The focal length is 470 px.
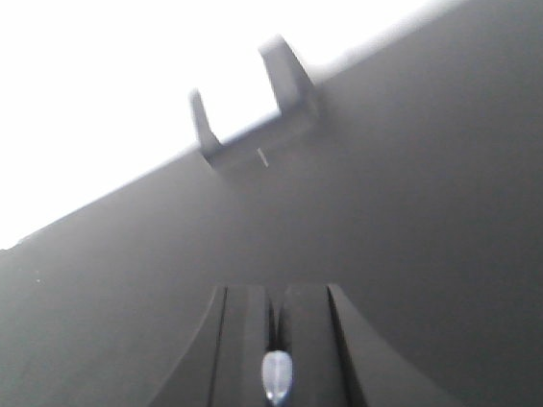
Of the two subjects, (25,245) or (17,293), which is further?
(25,245)

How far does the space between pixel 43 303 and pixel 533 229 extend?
523mm

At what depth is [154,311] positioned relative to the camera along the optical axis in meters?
0.430

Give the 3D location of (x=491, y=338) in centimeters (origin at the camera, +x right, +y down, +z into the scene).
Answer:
(11.2, 6.9, 24.4)

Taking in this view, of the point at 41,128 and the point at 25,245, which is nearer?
the point at 41,128

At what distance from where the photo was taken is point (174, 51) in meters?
0.576

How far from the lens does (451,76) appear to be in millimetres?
431

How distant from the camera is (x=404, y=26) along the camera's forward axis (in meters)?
0.544

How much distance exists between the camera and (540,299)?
0.243 metres

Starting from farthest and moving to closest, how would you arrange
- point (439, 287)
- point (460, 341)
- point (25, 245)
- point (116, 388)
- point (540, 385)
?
point (25, 245), point (116, 388), point (439, 287), point (460, 341), point (540, 385)

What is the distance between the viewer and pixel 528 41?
0.402 meters

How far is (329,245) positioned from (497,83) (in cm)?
19.3

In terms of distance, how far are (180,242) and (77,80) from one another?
275 mm

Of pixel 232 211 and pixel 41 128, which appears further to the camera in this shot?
pixel 41 128

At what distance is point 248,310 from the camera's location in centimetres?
10.2

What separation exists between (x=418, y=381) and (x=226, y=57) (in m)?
0.548

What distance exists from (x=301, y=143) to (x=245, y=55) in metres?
0.153

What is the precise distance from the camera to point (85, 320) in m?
0.487

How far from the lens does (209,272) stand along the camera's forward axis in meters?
0.426

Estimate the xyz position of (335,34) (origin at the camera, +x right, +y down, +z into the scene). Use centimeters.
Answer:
(7.5, -19.9, 55.4)

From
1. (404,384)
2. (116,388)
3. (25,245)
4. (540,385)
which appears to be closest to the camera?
(404,384)

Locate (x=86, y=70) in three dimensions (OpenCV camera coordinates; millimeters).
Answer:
(-233, -168, 599)

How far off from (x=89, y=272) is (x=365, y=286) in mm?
372
